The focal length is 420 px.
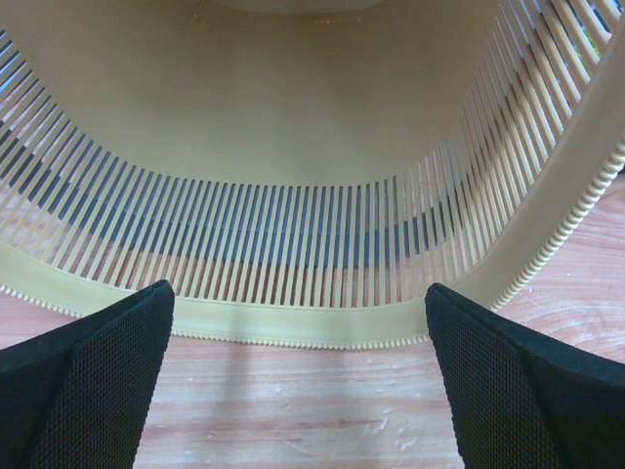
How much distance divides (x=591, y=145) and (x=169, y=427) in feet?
0.688

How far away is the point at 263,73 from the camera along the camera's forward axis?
322 mm

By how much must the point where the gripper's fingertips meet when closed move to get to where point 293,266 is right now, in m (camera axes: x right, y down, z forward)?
(-0.006, -0.002, 0.093)

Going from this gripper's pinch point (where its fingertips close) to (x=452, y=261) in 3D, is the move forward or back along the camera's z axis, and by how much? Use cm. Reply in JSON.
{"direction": "forward", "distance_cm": 5.2}

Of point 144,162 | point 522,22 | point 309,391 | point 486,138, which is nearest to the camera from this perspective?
point 522,22

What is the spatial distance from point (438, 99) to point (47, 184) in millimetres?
226

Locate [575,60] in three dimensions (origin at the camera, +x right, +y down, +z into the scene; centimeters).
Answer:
(7.1, -4.7, 11.5)

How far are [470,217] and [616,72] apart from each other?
0.331 feet

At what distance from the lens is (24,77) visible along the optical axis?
215mm

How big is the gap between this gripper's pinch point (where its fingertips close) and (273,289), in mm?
90

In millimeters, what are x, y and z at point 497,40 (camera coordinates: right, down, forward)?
(75, -78, 171)

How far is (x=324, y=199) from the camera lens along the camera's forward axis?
0.267 metres

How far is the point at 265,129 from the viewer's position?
0.298 m

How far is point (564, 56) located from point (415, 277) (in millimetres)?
131

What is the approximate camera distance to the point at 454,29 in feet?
0.723

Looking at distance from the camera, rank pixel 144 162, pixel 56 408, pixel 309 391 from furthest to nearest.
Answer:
1. pixel 144 162
2. pixel 309 391
3. pixel 56 408

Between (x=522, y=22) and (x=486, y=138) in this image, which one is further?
(x=486, y=138)

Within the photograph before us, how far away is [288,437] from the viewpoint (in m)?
0.202

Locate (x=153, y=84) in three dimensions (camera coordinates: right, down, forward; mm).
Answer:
(-109, -103, 287)

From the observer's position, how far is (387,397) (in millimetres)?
211

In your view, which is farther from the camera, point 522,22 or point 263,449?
point 263,449

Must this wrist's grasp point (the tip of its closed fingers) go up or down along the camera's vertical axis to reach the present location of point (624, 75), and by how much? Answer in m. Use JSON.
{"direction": "up", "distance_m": 0.055}

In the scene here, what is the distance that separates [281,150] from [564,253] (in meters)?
0.187

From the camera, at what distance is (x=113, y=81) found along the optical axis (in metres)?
0.264

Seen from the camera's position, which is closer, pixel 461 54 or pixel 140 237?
pixel 461 54

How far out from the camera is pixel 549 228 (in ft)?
0.425

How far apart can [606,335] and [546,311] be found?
0.031 m
